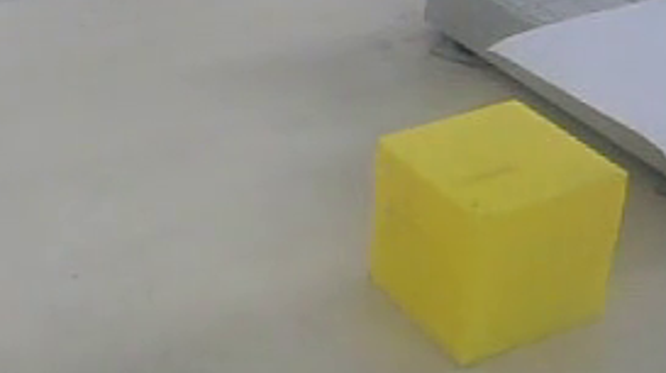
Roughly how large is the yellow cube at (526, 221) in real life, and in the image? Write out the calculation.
True size ≈ 8.9 cm
Opposite edges: (372, 265), (623, 194)
Apparent size = sqrt((623 - 372)^2 + (265 - 194)^2) = 261 px
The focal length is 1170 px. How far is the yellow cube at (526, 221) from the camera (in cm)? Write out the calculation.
Depth = focal length * true size / apparent size = 1170 * 8.9 / 261 = 39.9 cm
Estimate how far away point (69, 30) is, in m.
0.620
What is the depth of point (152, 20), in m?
0.630
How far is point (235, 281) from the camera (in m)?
0.442
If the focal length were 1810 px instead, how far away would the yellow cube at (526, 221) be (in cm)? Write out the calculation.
Depth = focal length * true size / apparent size = 1810 * 8.9 / 261 = 61.7 cm
